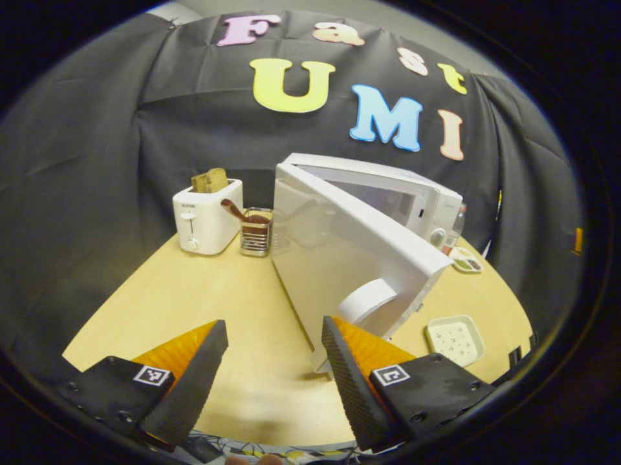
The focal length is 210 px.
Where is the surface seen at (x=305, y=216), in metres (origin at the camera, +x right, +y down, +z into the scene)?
(-0.006, -0.023, 0.265)

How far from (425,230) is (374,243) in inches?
15.58

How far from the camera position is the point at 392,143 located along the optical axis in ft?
2.714

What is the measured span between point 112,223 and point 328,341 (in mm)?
851

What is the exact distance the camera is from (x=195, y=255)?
0.475 m

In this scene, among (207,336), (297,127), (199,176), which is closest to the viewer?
(207,336)

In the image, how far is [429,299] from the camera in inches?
17.31

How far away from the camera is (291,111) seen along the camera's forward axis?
685mm

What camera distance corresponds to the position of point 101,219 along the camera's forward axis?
44.3cm

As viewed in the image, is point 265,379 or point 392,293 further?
point 265,379

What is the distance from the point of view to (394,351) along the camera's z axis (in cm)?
9.1

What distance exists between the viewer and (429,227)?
0.447 m

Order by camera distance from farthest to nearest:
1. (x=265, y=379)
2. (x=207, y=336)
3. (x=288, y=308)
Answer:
(x=288, y=308)
(x=265, y=379)
(x=207, y=336)

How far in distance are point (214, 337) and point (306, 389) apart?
21.7cm

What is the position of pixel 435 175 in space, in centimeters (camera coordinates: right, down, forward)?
(68.7, -34.0, 92.9)

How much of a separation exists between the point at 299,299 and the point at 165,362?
25.8 centimetres

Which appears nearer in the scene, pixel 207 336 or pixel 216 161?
pixel 207 336

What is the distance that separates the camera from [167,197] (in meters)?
0.760

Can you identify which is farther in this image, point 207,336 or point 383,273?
point 383,273

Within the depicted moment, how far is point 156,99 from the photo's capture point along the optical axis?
502 millimetres

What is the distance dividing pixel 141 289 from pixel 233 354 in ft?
0.857

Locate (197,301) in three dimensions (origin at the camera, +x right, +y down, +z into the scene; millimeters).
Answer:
(-212, 153, 333)
